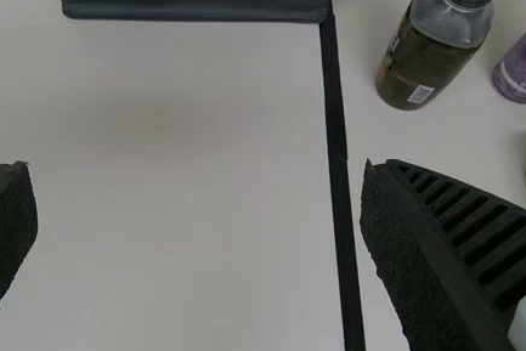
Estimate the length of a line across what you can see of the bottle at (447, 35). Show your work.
Real size ≈ 6.5 cm
Opposite edges: (404, 14), (476, 50)
Size in the image = sqrt((476 - 404)^2 + (50 - 14)^2) = 80 px
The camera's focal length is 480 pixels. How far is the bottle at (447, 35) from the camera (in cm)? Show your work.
Depth = focal length * real size / size in the image = 480 * 6.5 / 80 = 39.0 cm
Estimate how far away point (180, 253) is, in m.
0.432
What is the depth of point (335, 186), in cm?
46.0
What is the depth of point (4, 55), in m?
0.519
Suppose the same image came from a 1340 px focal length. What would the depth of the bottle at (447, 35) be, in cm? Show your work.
Depth = focal length * real size / size in the image = 1340 * 6.5 / 80 = 108.9 cm
